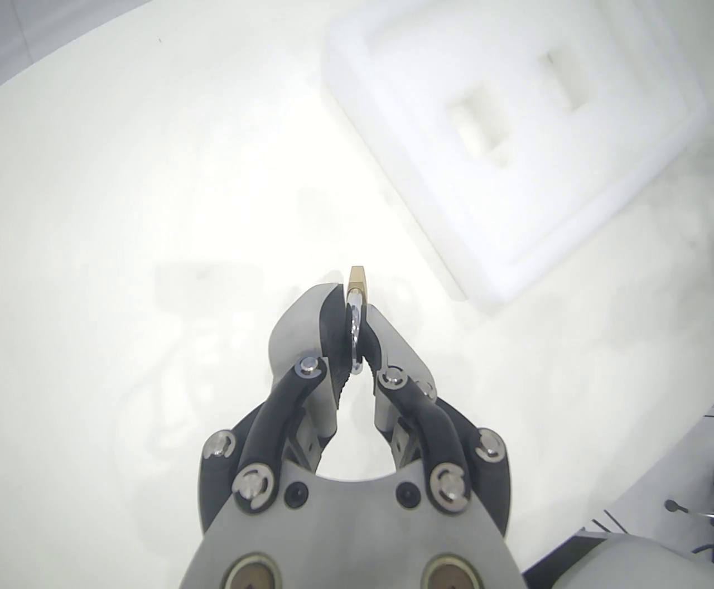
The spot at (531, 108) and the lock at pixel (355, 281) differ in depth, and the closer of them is the lock at pixel (355, 281).
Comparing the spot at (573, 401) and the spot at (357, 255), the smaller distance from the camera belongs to the spot at (357, 255).
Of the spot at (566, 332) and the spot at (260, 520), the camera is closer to the spot at (260, 520).
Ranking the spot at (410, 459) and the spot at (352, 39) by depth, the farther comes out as the spot at (352, 39).
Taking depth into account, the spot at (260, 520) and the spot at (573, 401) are 30 cm apart.
